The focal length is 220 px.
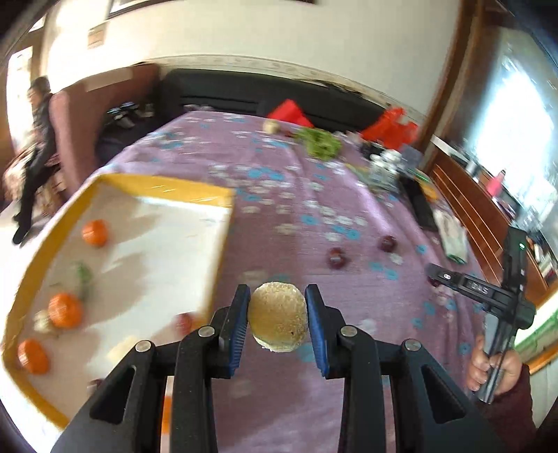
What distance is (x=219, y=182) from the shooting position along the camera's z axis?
13.45 inches

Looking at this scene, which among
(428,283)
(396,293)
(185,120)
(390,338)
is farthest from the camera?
(185,120)

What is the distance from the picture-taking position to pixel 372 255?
0.987 feet

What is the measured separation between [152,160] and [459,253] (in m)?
0.639

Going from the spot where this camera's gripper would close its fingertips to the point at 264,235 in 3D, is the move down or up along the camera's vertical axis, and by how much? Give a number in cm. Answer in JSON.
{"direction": "up", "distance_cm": 3.4}

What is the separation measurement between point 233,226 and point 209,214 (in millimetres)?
38

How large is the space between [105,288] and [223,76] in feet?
5.033

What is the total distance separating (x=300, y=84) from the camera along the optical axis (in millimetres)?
1220

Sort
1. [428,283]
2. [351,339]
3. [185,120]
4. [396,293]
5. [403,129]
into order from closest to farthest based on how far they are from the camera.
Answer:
1. [351,339]
2. [396,293]
3. [428,283]
4. [185,120]
5. [403,129]

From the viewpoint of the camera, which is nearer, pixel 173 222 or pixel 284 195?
pixel 173 222

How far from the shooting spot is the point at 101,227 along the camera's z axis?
196mm

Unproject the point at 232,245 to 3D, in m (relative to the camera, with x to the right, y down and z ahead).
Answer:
(-0.056, 0.013, 0.260)

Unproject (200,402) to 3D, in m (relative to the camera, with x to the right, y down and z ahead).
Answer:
(-0.020, 0.044, 0.040)

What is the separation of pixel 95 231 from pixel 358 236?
14.66 inches

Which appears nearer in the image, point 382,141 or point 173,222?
point 173,222

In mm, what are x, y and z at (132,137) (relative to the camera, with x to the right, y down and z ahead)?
(-845, -563, 937)

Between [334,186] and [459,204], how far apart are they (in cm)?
99.4

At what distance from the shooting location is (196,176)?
337 millimetres

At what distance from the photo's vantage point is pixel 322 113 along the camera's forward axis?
1.304 metres

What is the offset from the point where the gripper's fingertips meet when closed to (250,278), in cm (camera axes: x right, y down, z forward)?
(-3.0, 1.4, 10.3)

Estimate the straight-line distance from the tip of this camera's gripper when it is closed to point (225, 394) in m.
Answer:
0.112

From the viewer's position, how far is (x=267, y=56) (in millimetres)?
1197

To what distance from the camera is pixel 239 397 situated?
143 mm

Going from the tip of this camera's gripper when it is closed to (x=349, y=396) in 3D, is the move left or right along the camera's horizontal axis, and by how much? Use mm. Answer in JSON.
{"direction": "right", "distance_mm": 20}

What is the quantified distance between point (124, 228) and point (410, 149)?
60.1 centimetres

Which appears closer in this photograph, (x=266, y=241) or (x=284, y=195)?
(x=266, y=241)

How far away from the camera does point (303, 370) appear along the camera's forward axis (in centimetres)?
17.2
